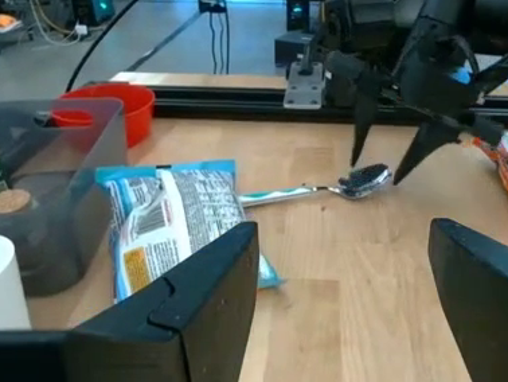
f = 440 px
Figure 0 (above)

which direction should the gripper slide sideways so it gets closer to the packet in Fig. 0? left
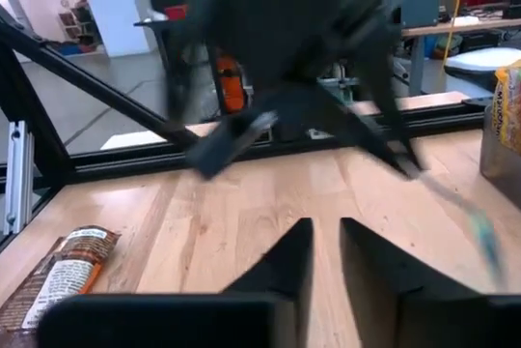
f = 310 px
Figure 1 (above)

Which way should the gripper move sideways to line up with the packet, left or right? left
